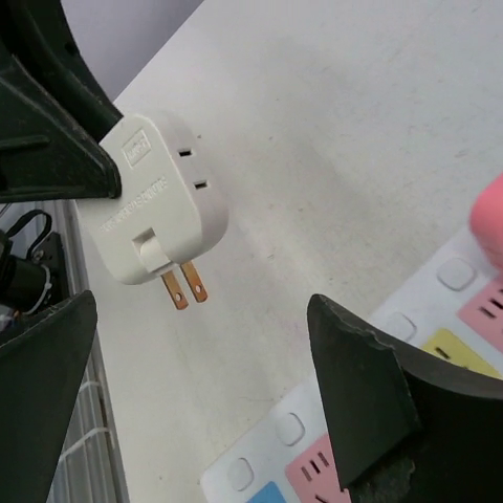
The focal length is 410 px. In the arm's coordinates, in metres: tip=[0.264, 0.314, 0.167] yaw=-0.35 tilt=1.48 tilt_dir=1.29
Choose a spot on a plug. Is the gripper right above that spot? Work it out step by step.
Plug: pixel (168, 219)
Where the gripper would land: (355, 391)
Error right in the picture ≈ 0.000 m
Error up in the picture ≈ 0.026 m
Picture right, in the arm's axes = (cos(yaw), sin(yaw)) = (cos(-0.35), sin(-0.35)) = (0.939, -0.343)
Picture up, in the arm's axes = (-sin(yaw), cos(yaw)) = (0.343, 0.939)
Move = error right × picture right + error up × picture up = 0.000 × (0.939, -0.343) + 0.026 × (0.343, 0.939) = (0.009, 0.024) m
Target = tip + move = (0.264, 0.314) + (0.009, 0.024) = (0.273, 0.338) m
Length of the move = √(0.009² + 0.024²) = 0.026 m
Lined up (within 0.02 m)? 0.026 ≥ 0.02, so no
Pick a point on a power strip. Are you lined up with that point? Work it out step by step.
Power strip: pixel (486, 325)
Where the gripper would land: (355, 391)
Error right in the picture ≈ 0.081 m
Error up in the picture ≈ 0.012 m
Picture right, in the arm's axes = (cos(yaw), sin(yaw)) = (cos(-0.35), sin(-0.35)) = (0.939, -0.343)
Picture up, in the arm's axes = (-sin(yaw), cos(yaw)) = (0.343, 0.939)
Move = error right × picture right + error up × picture up = 0.081 × (0.939, -0.343) + 0.012 × (0.343, 0.939) = (0.080, -0.017) m
Target = tip + move = (0.264, 0.314) + (0.080, -0.017) = (0.344, 0.297) m
Length of the move = √(0.080² + (-0.017)²) = 0.082 m
Lined up (within 0.02 m)? 0.082 ≥ 0.02, so no
